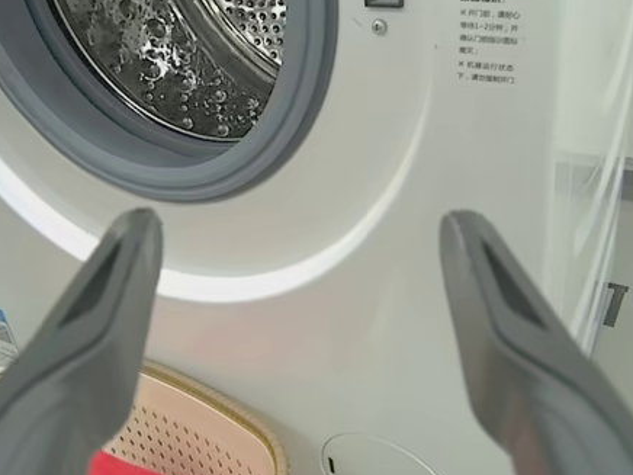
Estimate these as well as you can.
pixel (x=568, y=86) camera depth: 0.36 m.
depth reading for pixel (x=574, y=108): 0.39 m.
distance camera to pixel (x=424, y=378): 0.48 m.
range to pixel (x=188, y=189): 0.51 m.
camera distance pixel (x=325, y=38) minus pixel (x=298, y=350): -0.11 m.
